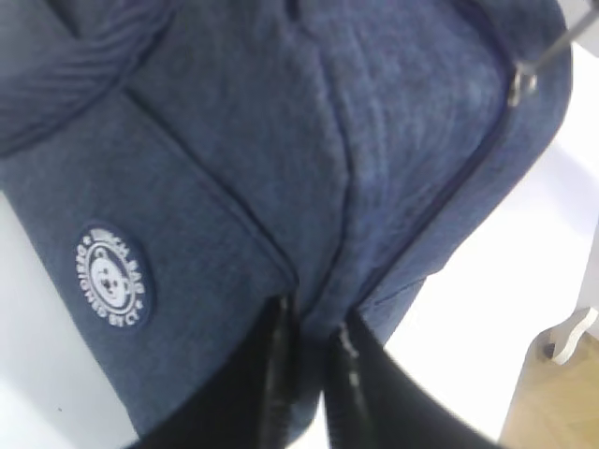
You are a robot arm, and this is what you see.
The camera sees the spot at column 577, row 166 at a depth of 0.391 m.
The spot at column 194, row 427 appears at a camera distance of 0.065 m.
The distance from the camera to the spot at column 595, row 70 exceeds that to the spot at column 229, row 383 by 0.409 m.
The distance between the camera and the spot at column 549, row 275 comes out to 0.317 m.
The distance of the spot at column 577, row 166 from the spot at column 595, row 70 is about 0.164 m.
